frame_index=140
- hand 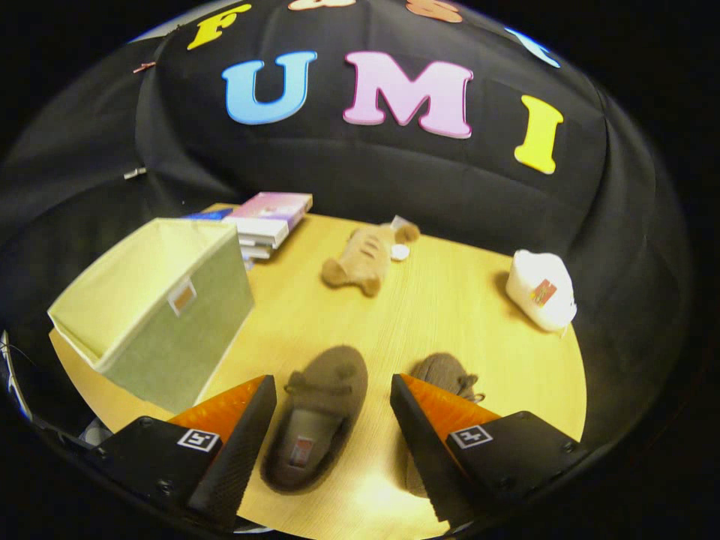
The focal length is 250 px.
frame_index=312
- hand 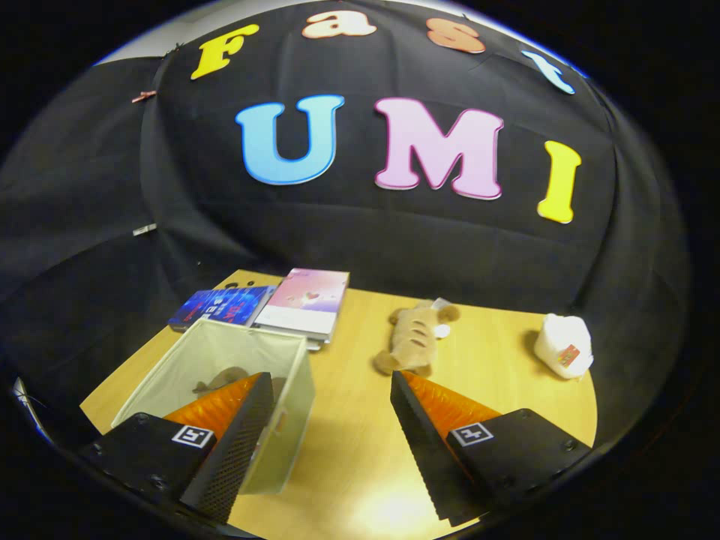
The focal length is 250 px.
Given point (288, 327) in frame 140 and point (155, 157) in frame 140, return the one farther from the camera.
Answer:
point (155, 157) in frame 140
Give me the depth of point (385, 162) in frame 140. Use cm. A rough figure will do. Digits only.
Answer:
64
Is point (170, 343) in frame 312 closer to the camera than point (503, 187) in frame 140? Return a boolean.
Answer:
true
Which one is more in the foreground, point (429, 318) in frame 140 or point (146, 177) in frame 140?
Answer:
point (429, 318) in frame 140
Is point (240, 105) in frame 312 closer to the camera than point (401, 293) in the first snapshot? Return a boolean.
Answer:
false
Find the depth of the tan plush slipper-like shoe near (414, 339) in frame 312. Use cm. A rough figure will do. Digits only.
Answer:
46
